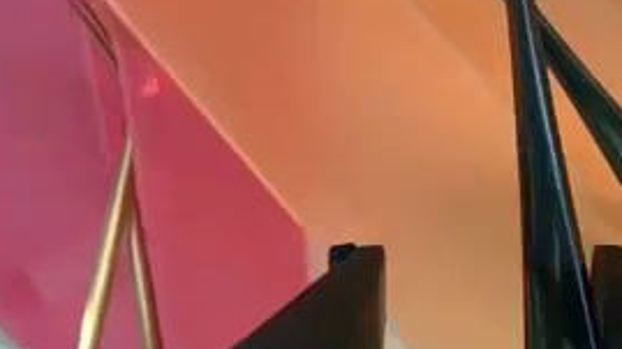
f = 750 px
Query: Tell me the distance from the camera to point [440, 278].
[A] 16 cm
[B] 34 cm
Result: [A]
Query: Is point [486, 15] more than 36 cm from where the picture was taken?
[A] Yes
[B] No
Result: [B]
Query: does point [246, 144] sit closer to the lens than point [135, 243] does
[A] Yes
[B] No
Result: [A]
Query: Estimate the distance that separates point [440, 278] and point [246, 144].
[A] 3 cm
[B] 5 cm
Result: [B]
Query: How far back from the lens is point [257, 95]?
[A] 72 cm
[B] 17 cm
[C] 35 cm
Result: [B]
Query: Relative to the camera, is point [597, 343] farther off than point [218, 107]?
[A] No
[B] Yes
Result: [A]
Query: How far is it from point [135, 243] over to point [597, 343]?
[A] 3 cm
[B] 21 cm
[C] 6 cm
[D] 11 cm
Result: [B]
Query: From point [486, 15], how far is point [257, 95]?
[A] 10 cm
[B] 26 cm
[C] 16 cm
[D] 6 cm
Result: [D]
